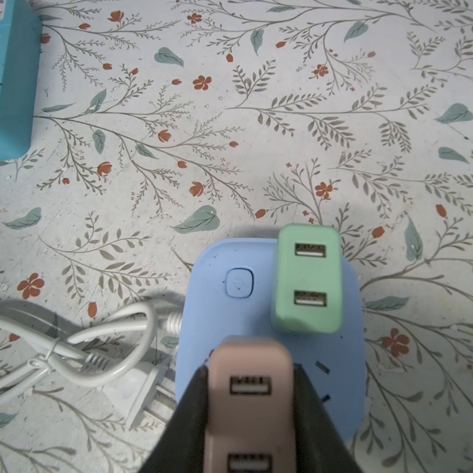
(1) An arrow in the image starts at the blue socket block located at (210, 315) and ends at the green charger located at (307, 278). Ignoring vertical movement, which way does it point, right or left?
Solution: right
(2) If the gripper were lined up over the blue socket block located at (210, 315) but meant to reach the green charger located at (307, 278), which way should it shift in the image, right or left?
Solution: right
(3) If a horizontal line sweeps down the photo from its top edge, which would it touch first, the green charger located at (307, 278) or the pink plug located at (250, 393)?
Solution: the green charger
